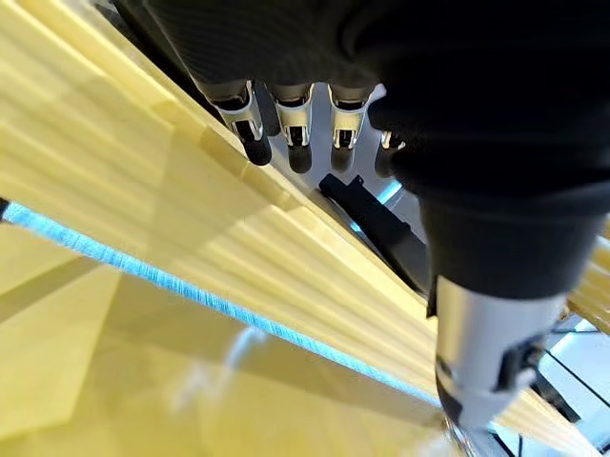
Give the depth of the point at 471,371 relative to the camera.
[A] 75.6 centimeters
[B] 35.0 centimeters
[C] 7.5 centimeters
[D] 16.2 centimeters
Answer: [C]
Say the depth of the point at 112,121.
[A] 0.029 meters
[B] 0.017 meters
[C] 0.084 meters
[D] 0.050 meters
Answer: [C]
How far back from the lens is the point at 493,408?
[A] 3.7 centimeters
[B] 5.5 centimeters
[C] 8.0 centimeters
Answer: [C]
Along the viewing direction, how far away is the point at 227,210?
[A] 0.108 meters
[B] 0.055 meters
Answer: [A]
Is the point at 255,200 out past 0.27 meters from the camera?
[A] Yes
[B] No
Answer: [B]
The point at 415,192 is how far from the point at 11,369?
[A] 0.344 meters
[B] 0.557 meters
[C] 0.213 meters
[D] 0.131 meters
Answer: [A]
